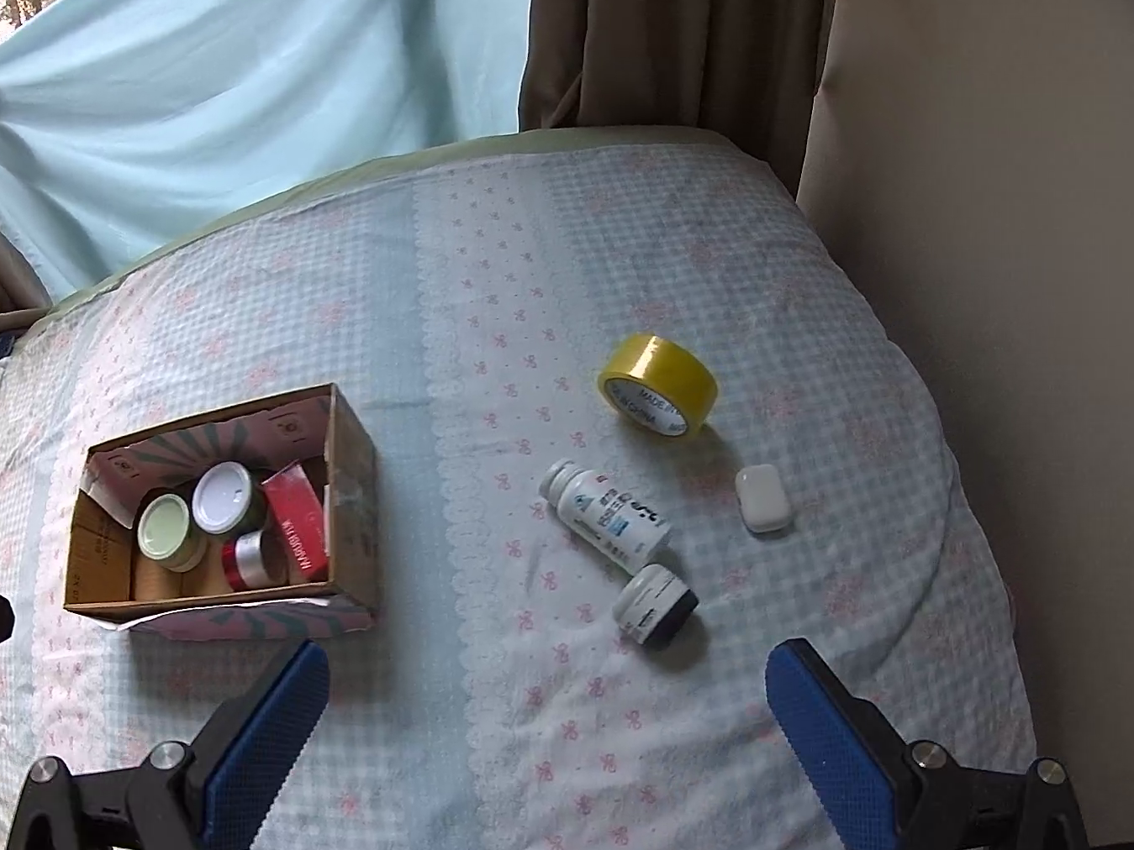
Which is the smaller physical object here, the yellow tape roll at (658,385) or the small dark jar at (656,606)?
Answer:
small dark jar
Horizontally speaking, does the white case at (765,499) need to move left or right to be in the middle of the image?
Answer:
left
left or right: which way does the open cardboard box at (356,503) go to reach the white pill bottle at (605,516)?
Answer:
right
